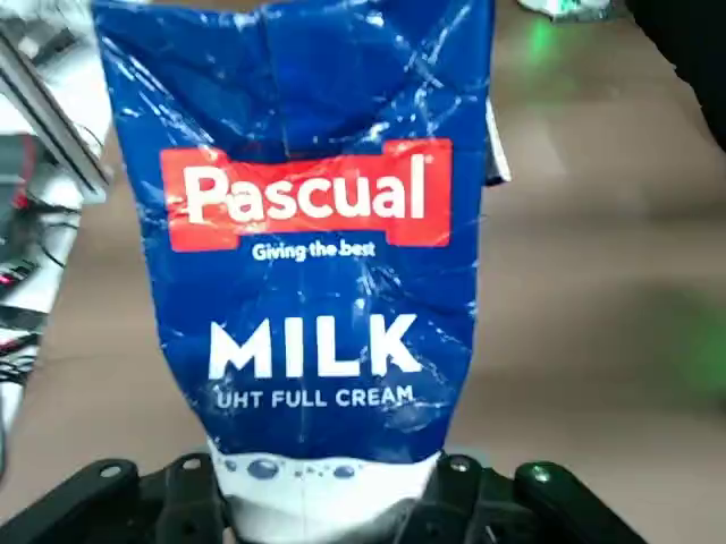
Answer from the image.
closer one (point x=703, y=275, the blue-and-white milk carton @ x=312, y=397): the blue-and-white milk carton @ x=312, y=397
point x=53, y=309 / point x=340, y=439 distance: 28.7 in
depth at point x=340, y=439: 3.4 in
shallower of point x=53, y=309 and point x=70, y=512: point x=70, y=512
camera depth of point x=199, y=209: 3.0 in
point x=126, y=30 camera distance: 2.7 in
